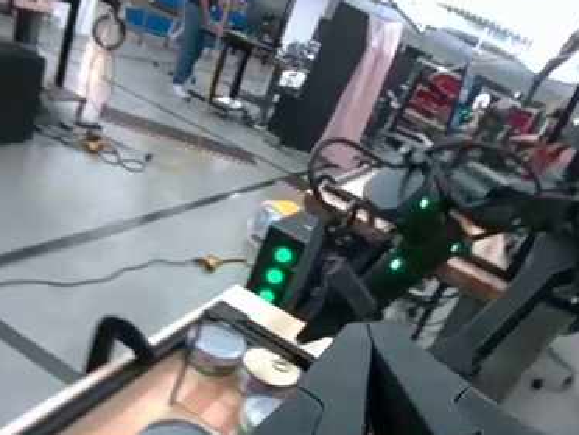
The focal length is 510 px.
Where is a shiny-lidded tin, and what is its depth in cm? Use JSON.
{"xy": [217, 342], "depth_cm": 74.1}
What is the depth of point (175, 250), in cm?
288.8
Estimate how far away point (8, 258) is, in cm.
220.9
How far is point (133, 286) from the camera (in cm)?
239.9
